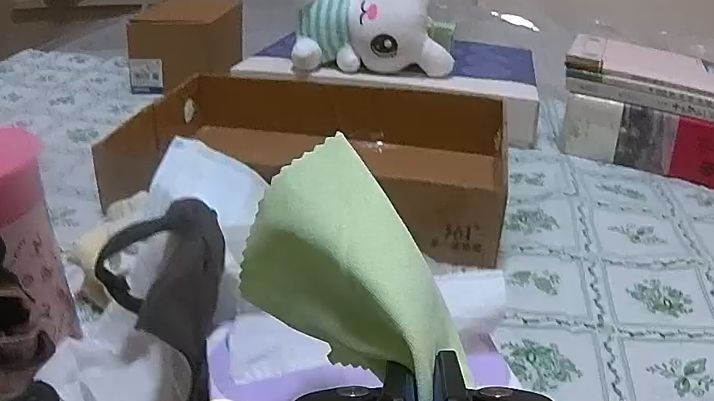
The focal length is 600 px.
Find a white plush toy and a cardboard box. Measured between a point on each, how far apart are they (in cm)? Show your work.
White plush toy: at (374, 26), depth ≈ 63.3 cm
Cardboard box: at (436, 149), depth ≈ 62.6 cm
Difference across the image ≈ 15.4 cm
Depth difference = 63.3 − 62.6 = 0.7 cm
Total distance = √(difference across the image² + depth difference²) = √(15.4² + 0.7²) = 15.4 cm
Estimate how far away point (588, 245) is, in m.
0.48
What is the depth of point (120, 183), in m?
0.45
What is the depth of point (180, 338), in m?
0.24
